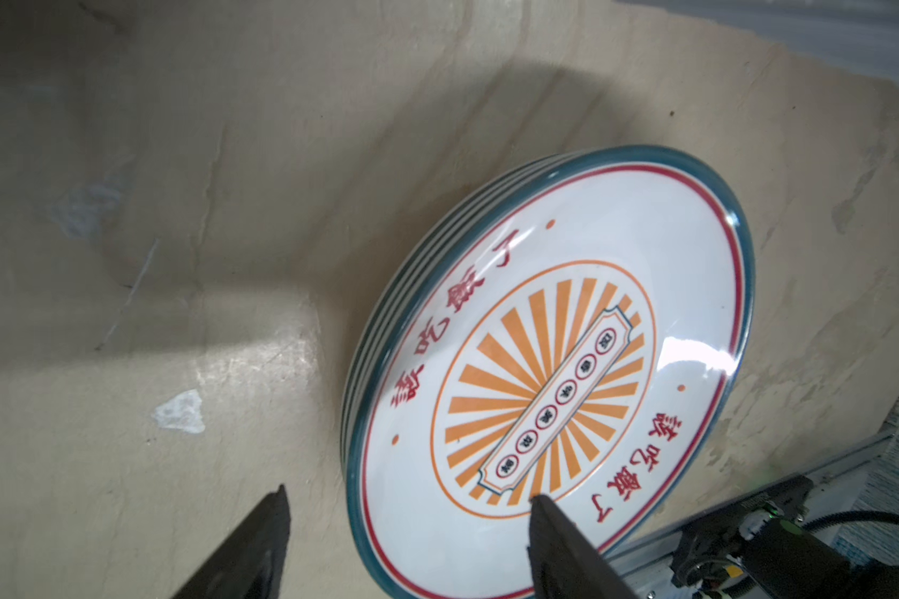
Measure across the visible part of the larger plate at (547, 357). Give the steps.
Real span ≈ 19.0 cm
Edges: (387, 591), (691, 157)
Span in pixels = sqrt((691 - 387)^2 + (591 - 157)^2) = 530 px
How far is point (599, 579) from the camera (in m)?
0.069
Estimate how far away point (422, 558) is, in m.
0.154
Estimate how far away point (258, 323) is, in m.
0.132
